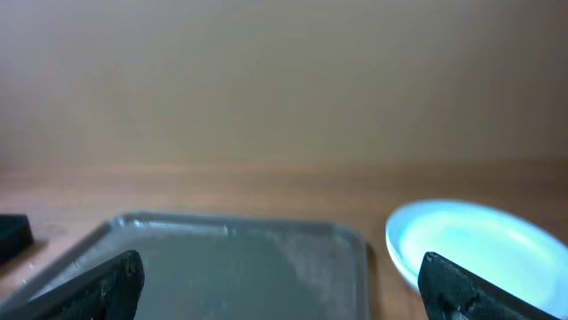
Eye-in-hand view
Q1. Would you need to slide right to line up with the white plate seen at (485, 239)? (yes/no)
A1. Yes.

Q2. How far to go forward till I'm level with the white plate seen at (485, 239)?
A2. Approx. 21.7 centimeters.

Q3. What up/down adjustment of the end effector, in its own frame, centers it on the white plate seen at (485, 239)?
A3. 17.2 centimeters down.

